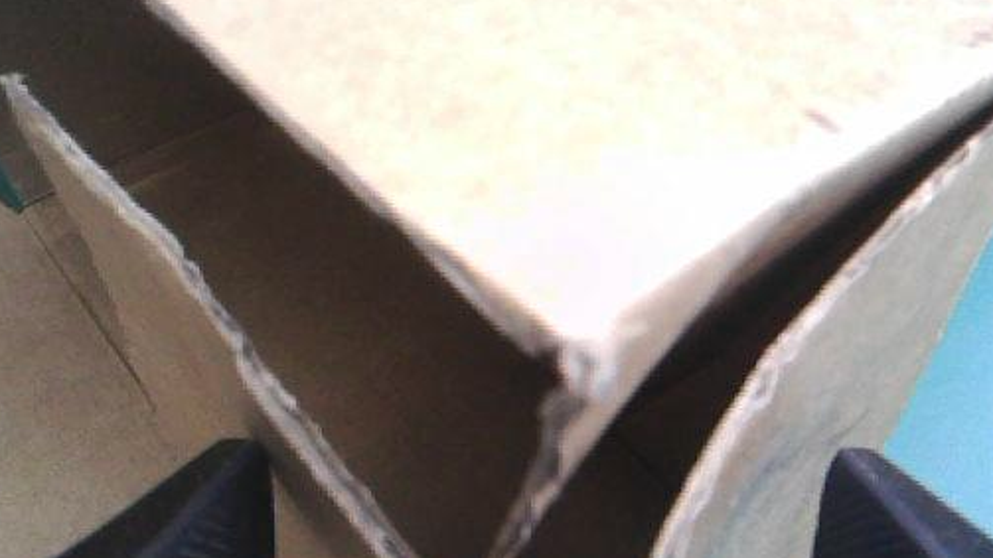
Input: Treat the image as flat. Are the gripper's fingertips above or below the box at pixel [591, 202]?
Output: Below.
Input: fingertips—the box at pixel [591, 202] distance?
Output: 4.4 cm.
